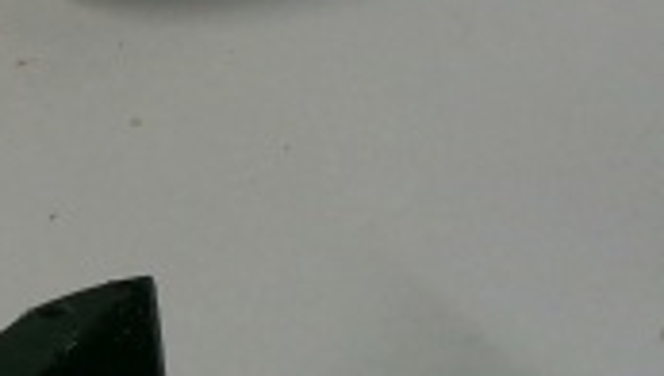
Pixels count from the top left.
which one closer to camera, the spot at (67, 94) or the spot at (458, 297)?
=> the spot at (458, 297)
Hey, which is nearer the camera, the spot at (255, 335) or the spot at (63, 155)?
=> the spot at (255, 335)
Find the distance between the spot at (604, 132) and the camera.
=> 14.1 cm
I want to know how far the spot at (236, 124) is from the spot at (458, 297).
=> 6.6 cm
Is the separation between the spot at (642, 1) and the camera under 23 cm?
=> yes
